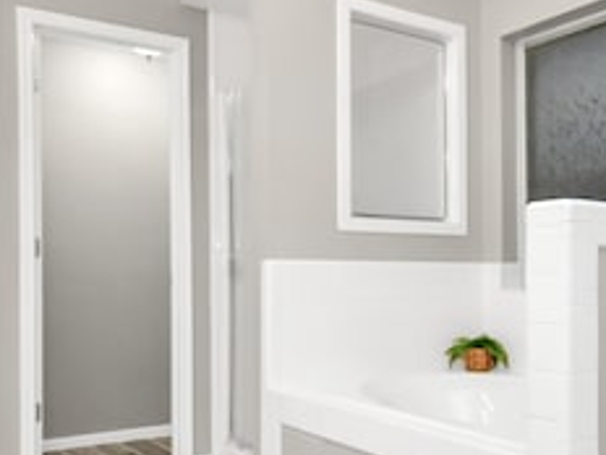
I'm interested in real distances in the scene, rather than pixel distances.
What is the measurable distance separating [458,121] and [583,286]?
203cm

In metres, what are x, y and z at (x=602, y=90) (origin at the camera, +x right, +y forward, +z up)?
(1.29, 3.18, 0.60)

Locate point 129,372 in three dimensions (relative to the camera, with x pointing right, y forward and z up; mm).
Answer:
(-1005, 4976, -893)

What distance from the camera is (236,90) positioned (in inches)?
164

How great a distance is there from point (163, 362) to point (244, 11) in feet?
7.26

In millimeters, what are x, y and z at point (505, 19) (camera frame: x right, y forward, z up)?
(944, 3518, 960)

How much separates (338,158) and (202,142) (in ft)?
3.66

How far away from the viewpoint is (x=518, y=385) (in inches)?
119

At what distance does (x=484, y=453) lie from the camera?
6.28 feet

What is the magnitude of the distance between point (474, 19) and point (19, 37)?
6.69ft

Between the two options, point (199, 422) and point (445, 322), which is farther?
point (199, 422)

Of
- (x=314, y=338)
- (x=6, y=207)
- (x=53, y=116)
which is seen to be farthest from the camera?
(x=53, y=116)

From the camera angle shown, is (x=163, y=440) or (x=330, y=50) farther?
(x=163, y=440)

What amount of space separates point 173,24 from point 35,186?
1060 millimetres

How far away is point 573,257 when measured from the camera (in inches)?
65.8

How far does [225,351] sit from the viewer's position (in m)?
4.09

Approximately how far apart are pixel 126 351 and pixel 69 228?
795 mm

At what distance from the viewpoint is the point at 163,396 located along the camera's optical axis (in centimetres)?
503

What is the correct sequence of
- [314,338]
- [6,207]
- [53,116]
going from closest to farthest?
1. [314,338]
2. [6,207]
3. [53,116]

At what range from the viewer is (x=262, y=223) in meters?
3.17

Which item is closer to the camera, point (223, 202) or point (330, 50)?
point (330, 50)

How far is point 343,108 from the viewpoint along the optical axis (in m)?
3.30

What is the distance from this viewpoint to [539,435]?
1732 mm
